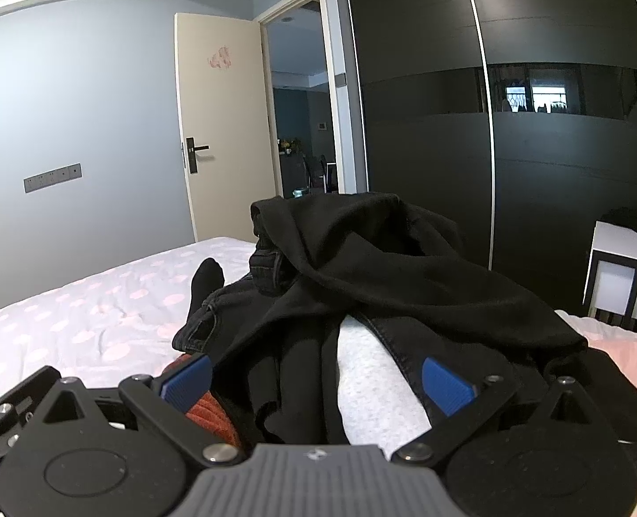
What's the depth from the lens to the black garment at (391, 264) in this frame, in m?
about 0.38 m

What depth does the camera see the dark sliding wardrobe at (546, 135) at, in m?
about 1.12 m

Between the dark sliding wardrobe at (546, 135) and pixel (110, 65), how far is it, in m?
about 2.50 m

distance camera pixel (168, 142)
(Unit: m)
about 1.97 m

